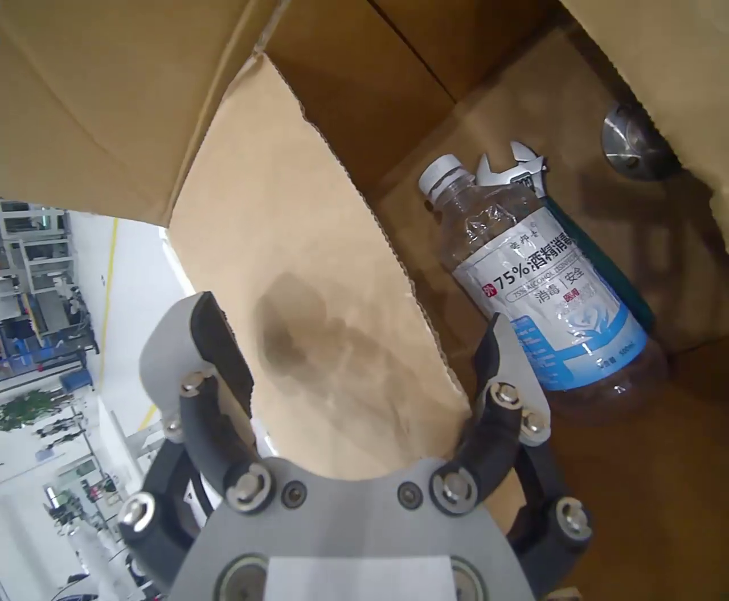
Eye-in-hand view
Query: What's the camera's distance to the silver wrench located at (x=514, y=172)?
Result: The camera is 18.1 centimetres from the silver wrench located at (x=514, y=172).
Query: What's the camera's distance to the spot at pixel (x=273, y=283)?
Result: The camera is 12.3 centimetres from the spot at pixel (x=273, y=283).
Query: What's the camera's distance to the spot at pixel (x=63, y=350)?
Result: The camera is 354.9 centimetres from the spot at pixel (x=63, y=350).
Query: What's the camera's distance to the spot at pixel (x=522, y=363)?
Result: The camera is 9.5 centimetres from the spot at pixel (x=522, y=363).
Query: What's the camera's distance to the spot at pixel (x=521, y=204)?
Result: The camera is 15.1 centimetres from the spot at pixel (x=521, y=204).
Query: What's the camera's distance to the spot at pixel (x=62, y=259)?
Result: The camera is 337.3 centimetres from the spot at pixel (x=62, y=259).
